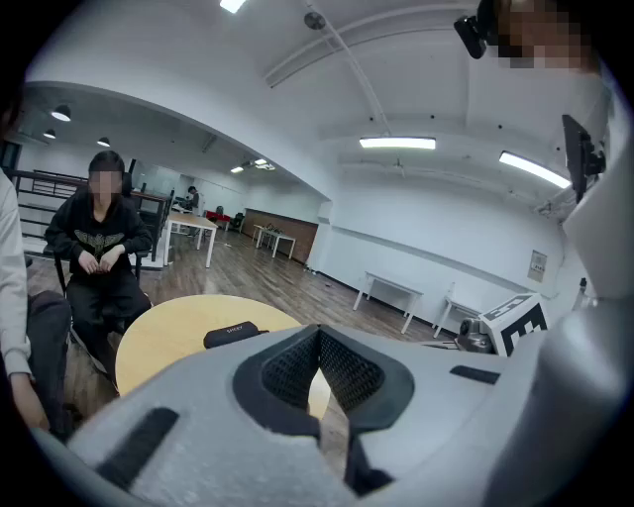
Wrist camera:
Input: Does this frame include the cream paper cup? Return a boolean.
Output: False
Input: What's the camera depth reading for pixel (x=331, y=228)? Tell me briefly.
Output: Pixel (x=331, y=228) sits about 13.9 ft away.
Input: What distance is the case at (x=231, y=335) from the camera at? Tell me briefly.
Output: 1.1 ft.
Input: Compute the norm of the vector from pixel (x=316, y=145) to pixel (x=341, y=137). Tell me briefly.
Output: I get 2.1 ft.
